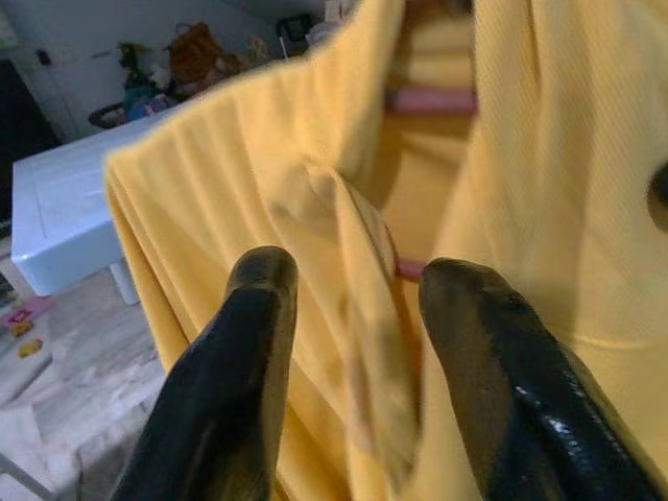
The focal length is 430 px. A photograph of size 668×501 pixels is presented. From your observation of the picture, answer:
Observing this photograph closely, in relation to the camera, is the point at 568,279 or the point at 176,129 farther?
the point at 176,129

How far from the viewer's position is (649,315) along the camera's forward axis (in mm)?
115

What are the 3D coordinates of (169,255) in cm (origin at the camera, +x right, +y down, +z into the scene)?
(-8.3, 0.3, 21.0)

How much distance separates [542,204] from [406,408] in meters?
0.09

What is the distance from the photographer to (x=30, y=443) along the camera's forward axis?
1.16m

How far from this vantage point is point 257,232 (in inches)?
6.93

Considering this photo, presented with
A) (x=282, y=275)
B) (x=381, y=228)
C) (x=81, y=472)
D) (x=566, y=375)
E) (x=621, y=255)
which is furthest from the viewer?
(x=81, y=472)

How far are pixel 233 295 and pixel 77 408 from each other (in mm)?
1445

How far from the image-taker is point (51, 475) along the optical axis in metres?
1.05

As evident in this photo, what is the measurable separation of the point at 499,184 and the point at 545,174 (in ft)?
0.04

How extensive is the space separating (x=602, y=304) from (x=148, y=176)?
195mm

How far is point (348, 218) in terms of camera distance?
0.14 m

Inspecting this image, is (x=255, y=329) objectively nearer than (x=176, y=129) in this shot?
Yes

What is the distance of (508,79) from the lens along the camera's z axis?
104mm

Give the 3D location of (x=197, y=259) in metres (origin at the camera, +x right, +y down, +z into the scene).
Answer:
(-0.069, 0.005, 0.208)

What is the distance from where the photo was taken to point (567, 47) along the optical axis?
9.5 cm

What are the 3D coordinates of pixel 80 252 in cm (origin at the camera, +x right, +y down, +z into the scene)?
(-24.8, 0.3, 40.9)

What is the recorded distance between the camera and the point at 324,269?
0.16 metres

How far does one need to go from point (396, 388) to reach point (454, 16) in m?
0.12

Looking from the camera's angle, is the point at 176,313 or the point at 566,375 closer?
the point at 566,375

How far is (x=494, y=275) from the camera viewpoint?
0.287ft

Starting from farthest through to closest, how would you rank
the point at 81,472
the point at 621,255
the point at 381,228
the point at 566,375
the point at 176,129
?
the point at 81,472 > the point at 176,129 > the point at 381,228 > the point at 621,255 > the point at 566,375

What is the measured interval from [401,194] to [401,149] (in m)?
0.01
